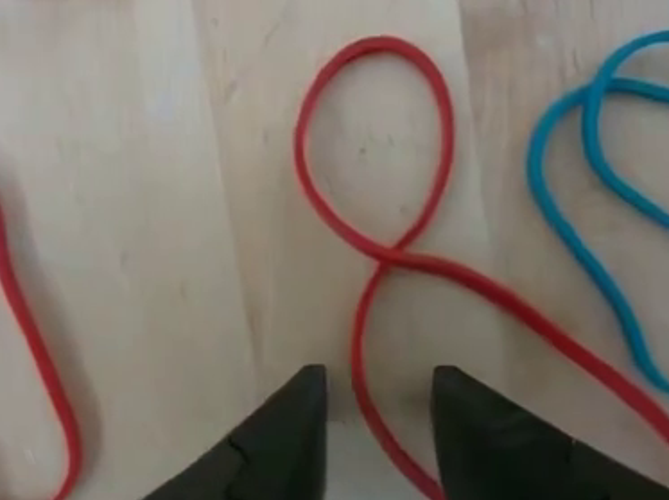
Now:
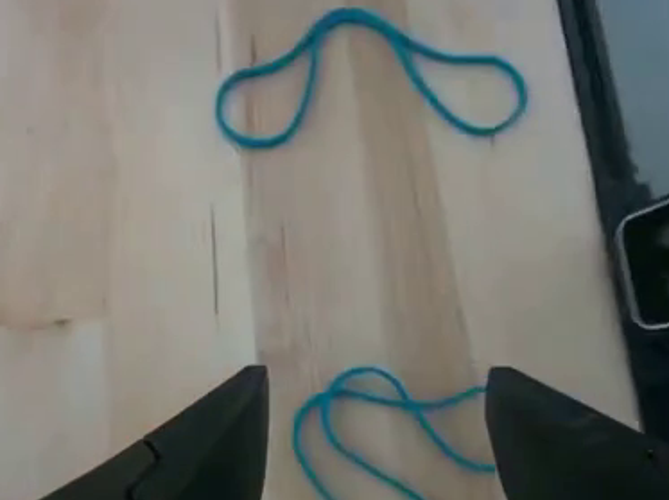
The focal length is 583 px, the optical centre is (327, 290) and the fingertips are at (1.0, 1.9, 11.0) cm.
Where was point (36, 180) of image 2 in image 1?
out of view
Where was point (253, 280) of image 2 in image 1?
out of view
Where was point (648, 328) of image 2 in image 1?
out of view
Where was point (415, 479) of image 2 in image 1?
out of view
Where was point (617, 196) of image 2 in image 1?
out of view
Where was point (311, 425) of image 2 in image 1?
[562, 146]
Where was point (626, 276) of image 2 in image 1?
out of view
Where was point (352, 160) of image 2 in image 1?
out of view
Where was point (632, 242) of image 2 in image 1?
out of view
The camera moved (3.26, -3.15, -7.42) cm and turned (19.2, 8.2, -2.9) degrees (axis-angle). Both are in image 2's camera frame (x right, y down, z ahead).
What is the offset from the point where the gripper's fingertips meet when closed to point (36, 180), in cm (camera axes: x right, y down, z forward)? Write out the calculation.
In image 1: out of view, so can't triangulate
Depth ≈ 18.4 cm
Right of the camera = (x − centre x) × depth / focal length = (36 − 327) × 18.4 / 583 = -9.2 cm
Down from the camera = (y − centre y) × depth / focal length = (180 − 290) × 18.4 / 583 = -3.5 cm
From the fingertips = (right, down, depth) − fingertips = (-9.2, -3.5, 18.4) − (1.0, 1.9, 11.0) = (-10.2, -5.4, 7.4) cm
Would the fingertips close on that exact spot? no
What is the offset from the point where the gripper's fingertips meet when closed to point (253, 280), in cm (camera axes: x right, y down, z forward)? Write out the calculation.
In image 1: out of view, so can't triangulate
Depth ≈ 19.3 cm
Right of the camera = (x − centre x) × depth / focal length = (253 − 327) × 19.3 / 583 = -2.4 cm
Down from the camera = (y − centre y) × depth / focal length = (280 − 290) × 19.3 / 583 = -0.3 cm
From the fingertips = (right, down, depth) − fingertips = (-2.4, -0.3, 19.3) − (1.0, 1.9, 11.0) = (-3.4, -2.2, 8.3) cm
Would the fingertips close on that exact spot? no
